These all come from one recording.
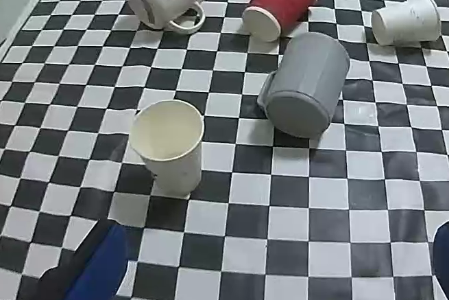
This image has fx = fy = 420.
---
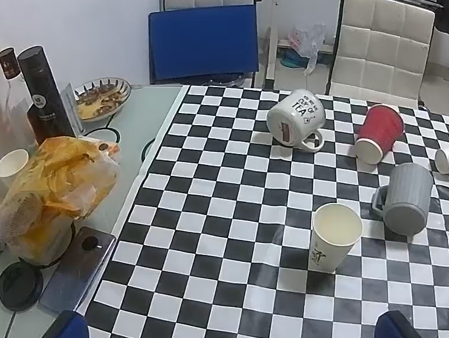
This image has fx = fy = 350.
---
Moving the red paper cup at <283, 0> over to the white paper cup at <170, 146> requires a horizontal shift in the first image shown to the left.
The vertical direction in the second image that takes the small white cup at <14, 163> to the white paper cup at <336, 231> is down.
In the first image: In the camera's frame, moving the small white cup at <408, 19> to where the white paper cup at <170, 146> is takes 11 inches left, 6 inches down and 7 inches back.
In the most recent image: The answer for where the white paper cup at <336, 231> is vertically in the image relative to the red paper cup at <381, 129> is down.
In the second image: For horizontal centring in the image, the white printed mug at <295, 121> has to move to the left.
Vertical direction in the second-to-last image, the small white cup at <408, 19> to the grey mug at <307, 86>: down.
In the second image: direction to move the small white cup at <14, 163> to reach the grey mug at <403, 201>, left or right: right
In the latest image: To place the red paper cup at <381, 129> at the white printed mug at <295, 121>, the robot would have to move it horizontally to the left in the image.
